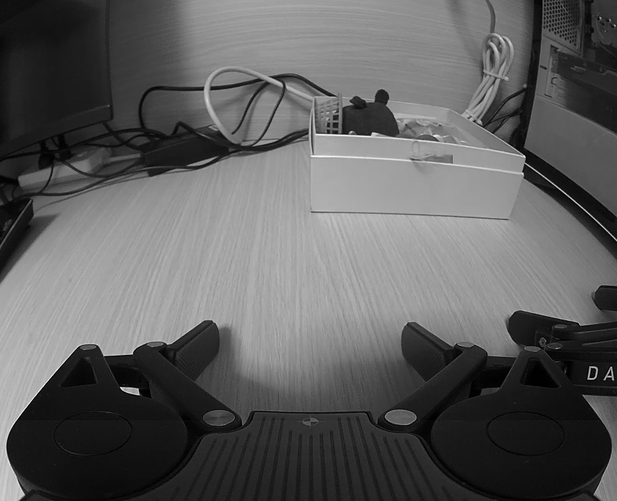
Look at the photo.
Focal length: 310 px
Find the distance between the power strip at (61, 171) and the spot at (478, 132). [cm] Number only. 58
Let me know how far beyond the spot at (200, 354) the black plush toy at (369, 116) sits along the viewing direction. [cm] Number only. 20
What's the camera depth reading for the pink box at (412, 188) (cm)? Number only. 25
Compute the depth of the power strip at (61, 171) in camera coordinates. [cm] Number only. 35
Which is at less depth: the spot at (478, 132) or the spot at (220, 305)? spot at (220, 305)
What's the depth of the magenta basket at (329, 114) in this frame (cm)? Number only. 32
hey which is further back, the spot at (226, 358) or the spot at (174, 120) spot at (174, 120)
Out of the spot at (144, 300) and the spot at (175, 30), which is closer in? spot at (144, 300)
